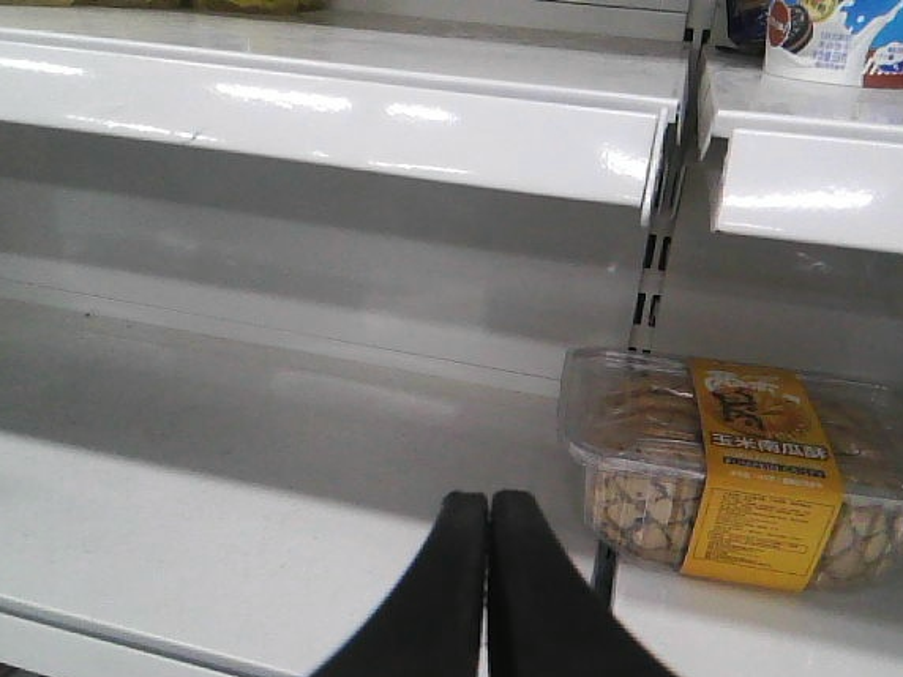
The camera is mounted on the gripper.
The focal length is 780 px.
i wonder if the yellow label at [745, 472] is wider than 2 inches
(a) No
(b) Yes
b
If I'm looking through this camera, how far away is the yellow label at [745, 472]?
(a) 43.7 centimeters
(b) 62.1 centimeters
a
